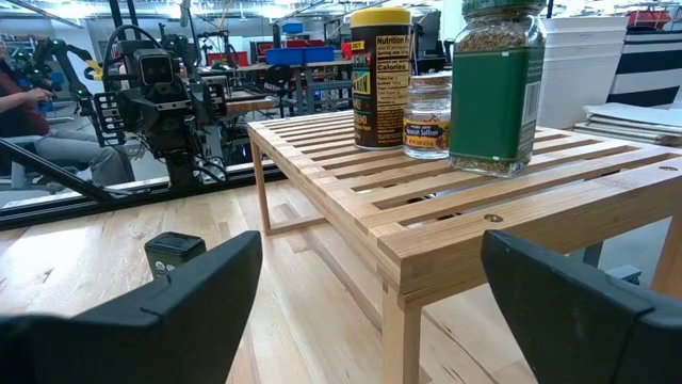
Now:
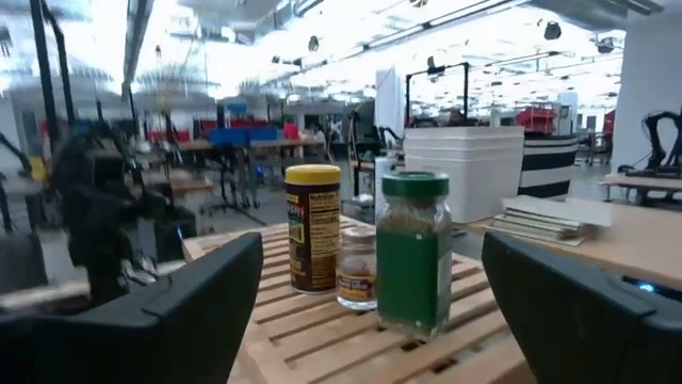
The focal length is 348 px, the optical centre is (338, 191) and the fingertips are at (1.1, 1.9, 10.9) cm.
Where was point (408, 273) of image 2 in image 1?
[488, 100]
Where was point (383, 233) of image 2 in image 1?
[461, 57]
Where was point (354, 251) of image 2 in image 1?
[425, 93]
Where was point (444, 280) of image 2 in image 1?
[530, 112]
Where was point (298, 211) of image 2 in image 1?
[364, 59]
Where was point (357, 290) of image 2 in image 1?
[427, 137]
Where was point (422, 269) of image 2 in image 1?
[506, 93]
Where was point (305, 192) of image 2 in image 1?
[372, 35]
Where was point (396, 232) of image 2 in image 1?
[478, 52]
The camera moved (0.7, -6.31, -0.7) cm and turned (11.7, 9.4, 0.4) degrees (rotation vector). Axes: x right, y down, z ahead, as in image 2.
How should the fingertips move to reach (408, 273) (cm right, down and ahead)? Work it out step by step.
Same point in image 1: (488, 100)
Lens distortion: small
Corrected for the turn = (488, 100) rotated by (-11.7, -9.4, -0.4) degrees = (420, 175)
Disparity in y = 175 − 273 = -98 px
Pixels from centre = 175 − 191 = -16 px
Depth = (focal length × move down − pixels from centre × move ahead) / disparity = (348 × (-6.31) − (-16) × (-0.7)) / (-98) = (-2195.88 − 11.2) / (-98) = -2207.08 / (-98) = 22.5 cm
Right of the camera = (x − centre x) × depth / focal length = (408 − 338) × 22.5 / 348 = 4.5 cm
Down from the camera = (y − centre y) × depth / focal length = (273 − 191) × 22.5 / 348 = 5.3 cm
Offset = (right, down, depth) − fingertips = (4.5, 5.3, 22.5) − (1.1, 1.9, 10.9) = (3.4, 3.4, 11.6) cm
Between the fingers? no
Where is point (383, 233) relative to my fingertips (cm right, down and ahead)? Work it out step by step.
Same point in image 1: (461, 57)
Lens distortion: small
Corrected for the turn = (461, 57) rotated by (-11.7, -9.4, -0.4) degrees = (394, 137)
Disparity in y = 137 − 233 = -96 px
Pixels from centre = 137 − 191 = -54 px
Depth = (focal length × move down − pixels from centre × move ahead) / disparity = (348 × (-6.31) − (-54) × (-0.7)) / (-96) = (-2195.88 − 37.8) / (-96) = -2233.68 / (-96) = 23.3 cm
Right of the camera = (x − centre x) × depth / focal length = (383 − 338) × 23.3 / 348 = 3.0 cm
Down from the camera = (y − centre y) × depth / focal length = (233 − 191) × 23.3 / 348 = 2.8 cm
Offset = (right, down, depth) − fingertips = (3.0, 2.8, 23.3) − (1.1, 1.9, 10.9) = (1.9, 0.9, 12.4) cm
Between the fingers? no
